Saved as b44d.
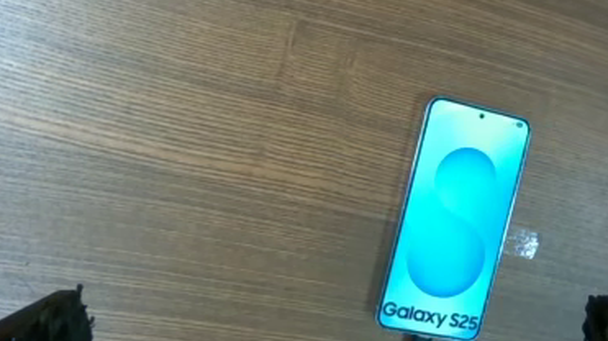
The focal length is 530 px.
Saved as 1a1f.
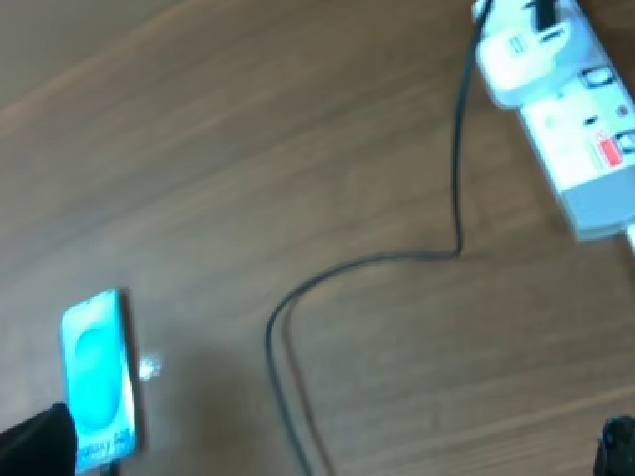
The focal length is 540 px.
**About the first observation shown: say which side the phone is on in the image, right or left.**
right

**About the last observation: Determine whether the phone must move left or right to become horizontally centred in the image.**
right

